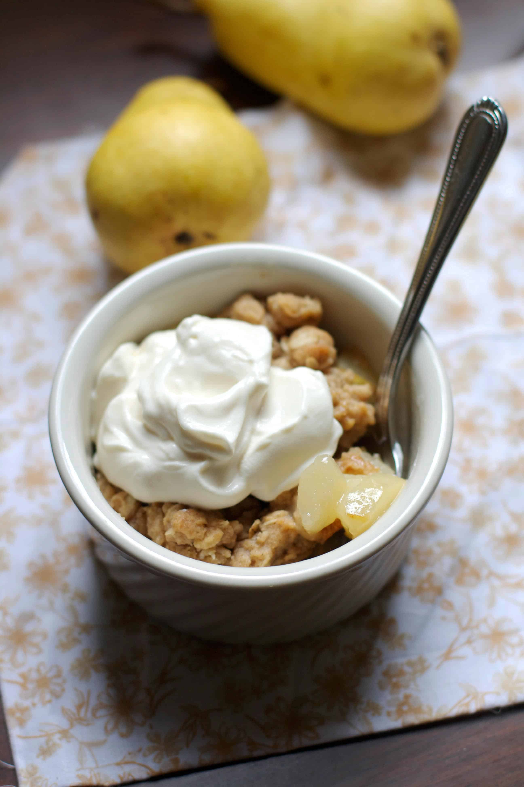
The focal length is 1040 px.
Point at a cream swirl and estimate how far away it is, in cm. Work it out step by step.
Position in the image: (207, 416)
Endpoints: (94, 414), (339, 426)
Apparent size = √((339 - 94)² + (426 - 414)²) = 245 px
Physical size ≈ 5.8 cm
Depth = focal length × physical size / apparent size = 1040 × 5.8 / 245 = 24.6 cm
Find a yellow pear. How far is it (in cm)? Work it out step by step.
Position in the image: (175, 180)
Endpoints: (93, 219), (257, 141)
Apparent size = √((257 - 93)² + (219 - 141)²) = 182 px
Physical size ≈ 5.4 cm
Depth = focal length × physical size / apparent size = 1040 × 5.4 / 182 = 30.9 cm
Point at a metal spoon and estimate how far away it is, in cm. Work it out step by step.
Position in the image: (435, 251)
Endpoints: (382, 456), (489, 100)
Apparent size = √((489 - 382)² + (456 - 100)²) = 372 px
Physical size ≈ 8.7 cm
Depth = focal length × physical size / apparent size = 1040 × 8.7 / 372 = 24.3 cm
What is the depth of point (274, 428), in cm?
24.2
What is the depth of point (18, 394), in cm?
30.8
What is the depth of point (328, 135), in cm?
36.3
